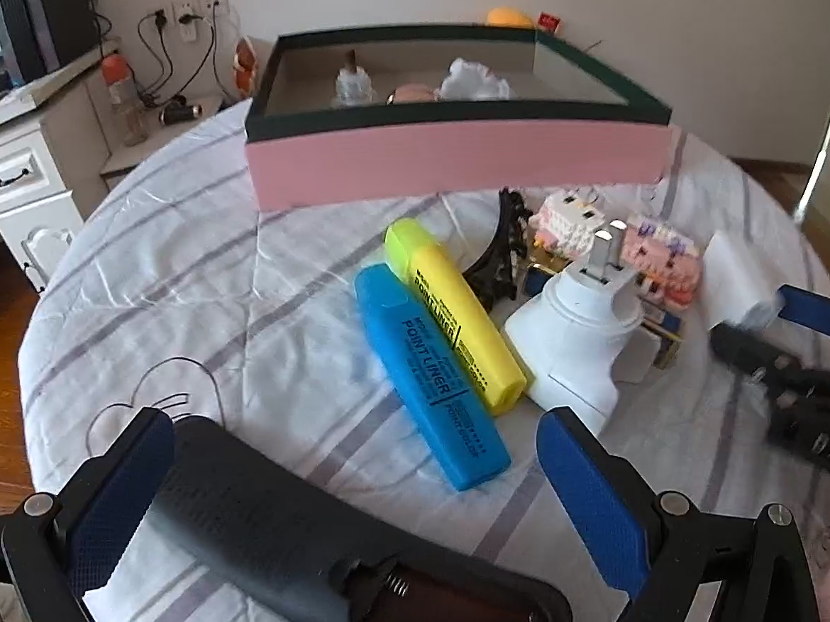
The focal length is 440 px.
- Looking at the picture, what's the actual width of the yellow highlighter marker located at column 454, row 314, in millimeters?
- 18 mm
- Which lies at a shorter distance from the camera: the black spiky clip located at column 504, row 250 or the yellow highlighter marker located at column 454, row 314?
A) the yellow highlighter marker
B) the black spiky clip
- A) the yellow highlighter marker
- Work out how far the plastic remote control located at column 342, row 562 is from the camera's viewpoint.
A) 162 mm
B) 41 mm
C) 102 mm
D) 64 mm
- C) 102 mm
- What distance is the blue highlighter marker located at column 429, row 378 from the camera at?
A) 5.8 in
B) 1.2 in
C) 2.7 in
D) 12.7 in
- A) 5.8 in
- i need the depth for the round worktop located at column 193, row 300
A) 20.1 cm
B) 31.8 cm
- A) 20.1 cm
